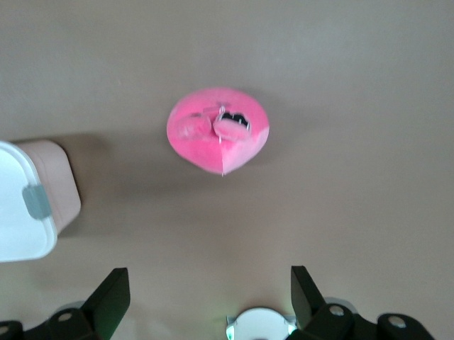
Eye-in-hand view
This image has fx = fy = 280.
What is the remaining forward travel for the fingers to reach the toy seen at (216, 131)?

Around 25.9 cm to go.

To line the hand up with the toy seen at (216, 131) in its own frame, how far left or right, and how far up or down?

It's 0.5 cm to the left and 9.0 cm up.

